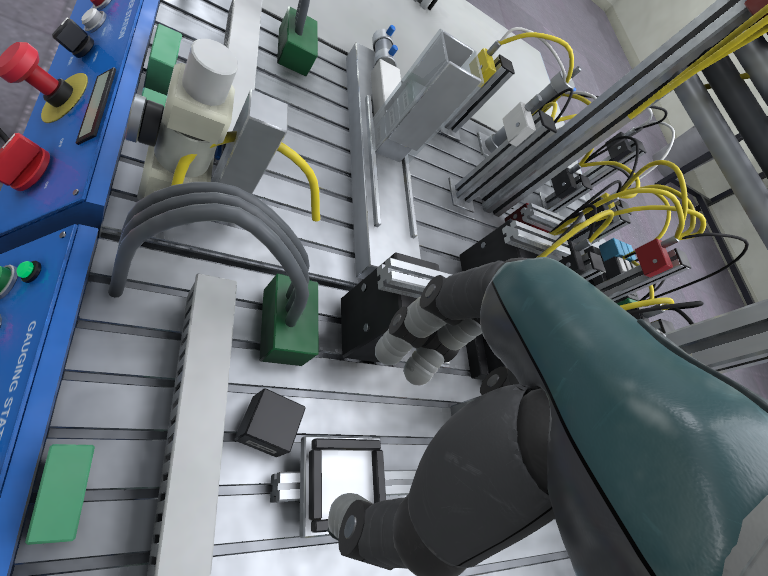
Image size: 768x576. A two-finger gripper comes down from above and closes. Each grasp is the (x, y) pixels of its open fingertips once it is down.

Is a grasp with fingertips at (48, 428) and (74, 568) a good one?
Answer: Yes

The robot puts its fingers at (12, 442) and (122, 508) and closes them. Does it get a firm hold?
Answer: Yes

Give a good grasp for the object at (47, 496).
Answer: [[14, 496], [104, 495]]

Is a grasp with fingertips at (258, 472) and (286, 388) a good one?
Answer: Yes

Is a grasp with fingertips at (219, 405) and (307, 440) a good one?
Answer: No

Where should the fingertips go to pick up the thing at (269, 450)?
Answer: [[256, 470], [275, 384]]

